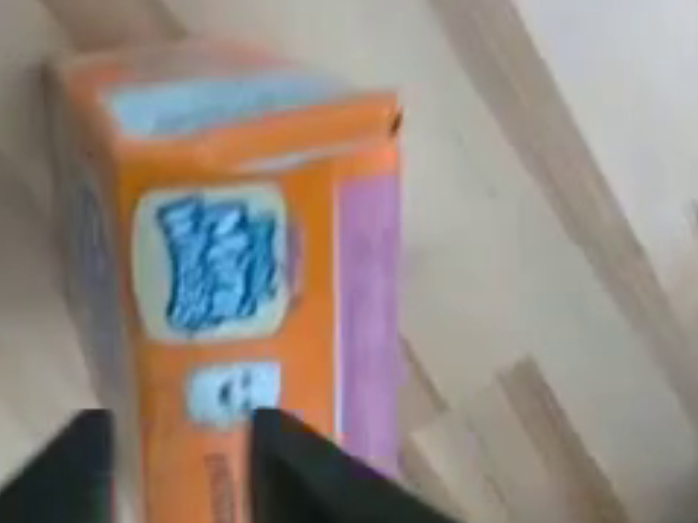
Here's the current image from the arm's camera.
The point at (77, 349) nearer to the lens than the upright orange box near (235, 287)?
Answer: nope
